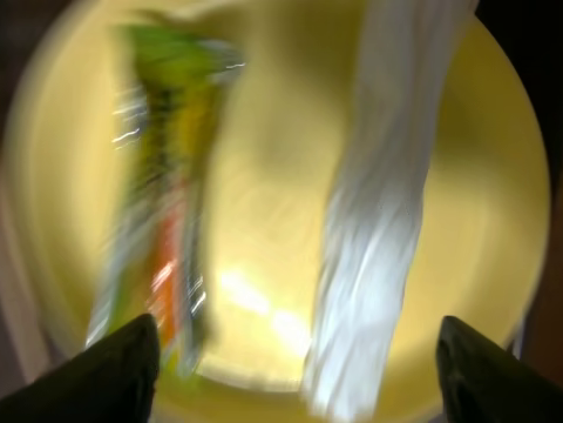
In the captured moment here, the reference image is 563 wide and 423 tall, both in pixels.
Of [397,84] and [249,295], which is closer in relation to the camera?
[397,84]

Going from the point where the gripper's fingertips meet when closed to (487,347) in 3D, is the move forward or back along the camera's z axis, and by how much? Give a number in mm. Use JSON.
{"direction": "back", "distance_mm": 21}

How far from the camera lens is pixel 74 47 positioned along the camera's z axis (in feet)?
0.423

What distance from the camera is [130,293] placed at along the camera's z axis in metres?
0.149

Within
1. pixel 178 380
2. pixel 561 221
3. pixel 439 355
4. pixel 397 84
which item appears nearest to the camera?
pixel 439 355

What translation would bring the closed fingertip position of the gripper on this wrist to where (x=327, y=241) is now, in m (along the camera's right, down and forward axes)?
(0.015, -0.023, 0.050)

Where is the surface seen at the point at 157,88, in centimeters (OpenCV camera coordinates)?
(-4.3, -4.3, 13.4)

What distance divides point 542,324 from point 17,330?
0.241 metres

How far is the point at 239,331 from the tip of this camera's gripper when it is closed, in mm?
80

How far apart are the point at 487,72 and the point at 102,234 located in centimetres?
15.9

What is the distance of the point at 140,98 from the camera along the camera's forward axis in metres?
0.137

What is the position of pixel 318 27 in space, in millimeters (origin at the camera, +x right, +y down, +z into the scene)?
(13, -64, 131)

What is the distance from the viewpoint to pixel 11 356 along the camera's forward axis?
195 millimetres

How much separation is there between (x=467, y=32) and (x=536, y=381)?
10.4 centimetres

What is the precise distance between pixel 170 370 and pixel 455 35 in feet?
0.552

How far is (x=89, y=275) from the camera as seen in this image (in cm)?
16.5

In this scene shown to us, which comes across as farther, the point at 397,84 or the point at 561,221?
the point at 561,221

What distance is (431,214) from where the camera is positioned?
144mm

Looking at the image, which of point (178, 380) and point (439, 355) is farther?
point (178, 380)

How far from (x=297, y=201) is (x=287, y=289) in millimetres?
39

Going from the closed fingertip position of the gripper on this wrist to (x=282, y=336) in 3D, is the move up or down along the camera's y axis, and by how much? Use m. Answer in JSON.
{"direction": "down", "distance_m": 0.020}

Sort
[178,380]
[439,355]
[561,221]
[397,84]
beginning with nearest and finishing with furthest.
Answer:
[439,355]
[397,84]
[561,221]
[178,380]

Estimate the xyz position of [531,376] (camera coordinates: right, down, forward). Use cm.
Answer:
(4.3, 2.8, 6.3)

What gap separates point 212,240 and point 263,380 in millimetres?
70

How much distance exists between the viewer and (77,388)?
0.063m

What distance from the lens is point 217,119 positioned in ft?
0.470

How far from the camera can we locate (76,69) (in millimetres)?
134
